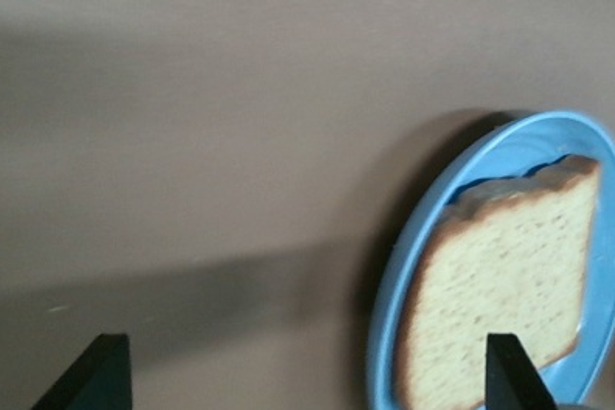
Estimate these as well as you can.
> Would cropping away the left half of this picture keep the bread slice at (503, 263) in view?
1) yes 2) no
1)
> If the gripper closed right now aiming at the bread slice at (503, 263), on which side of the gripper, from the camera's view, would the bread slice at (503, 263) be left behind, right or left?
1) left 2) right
2)
